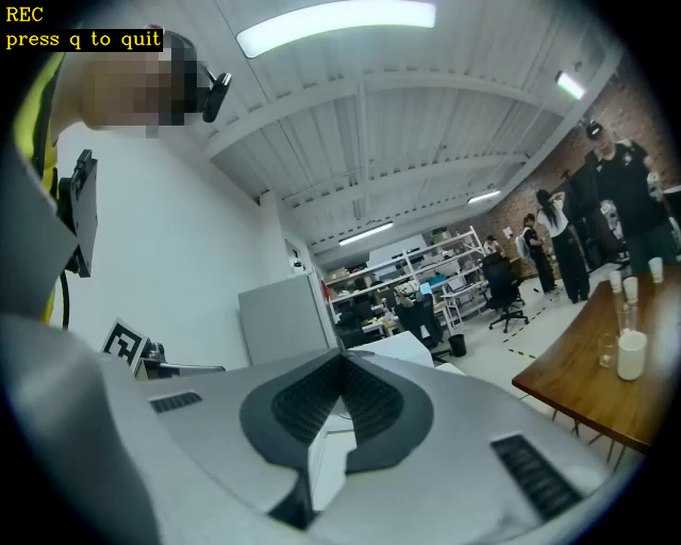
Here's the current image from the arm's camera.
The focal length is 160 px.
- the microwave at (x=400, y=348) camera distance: 0.53 m
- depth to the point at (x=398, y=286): 1.95 m
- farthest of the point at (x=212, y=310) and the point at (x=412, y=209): the point at (x=412, y=209)
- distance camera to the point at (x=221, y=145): 0.99 m
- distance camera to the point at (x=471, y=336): 2.14 m
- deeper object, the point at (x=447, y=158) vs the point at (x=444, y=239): the point at (x=444, y=239)
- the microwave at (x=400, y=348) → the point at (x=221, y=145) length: 1.90 m
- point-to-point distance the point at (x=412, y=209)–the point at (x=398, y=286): 2.61 m
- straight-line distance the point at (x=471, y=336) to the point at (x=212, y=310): 3.33 m
